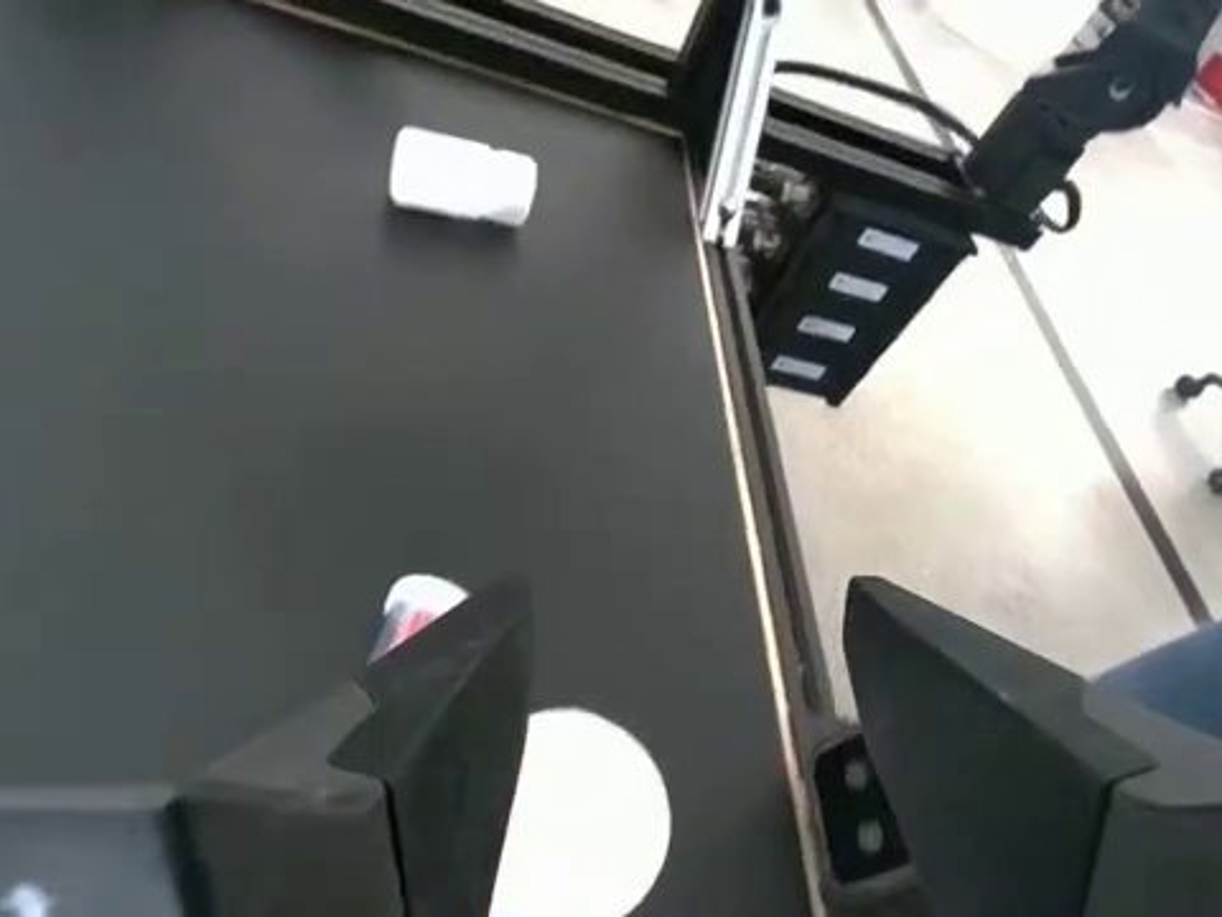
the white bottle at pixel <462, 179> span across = 0.036 metres
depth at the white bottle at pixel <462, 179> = 0.376 metres
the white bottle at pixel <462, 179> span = 0.064 metres
